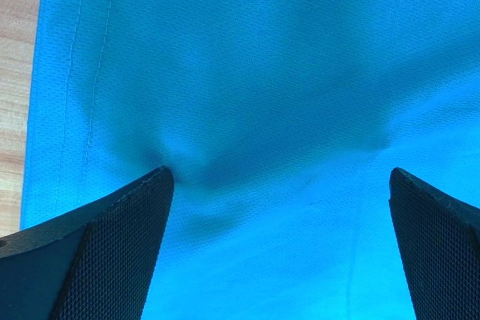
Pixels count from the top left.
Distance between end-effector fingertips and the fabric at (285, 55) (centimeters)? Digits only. 4.7
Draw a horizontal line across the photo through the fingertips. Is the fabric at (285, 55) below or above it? above
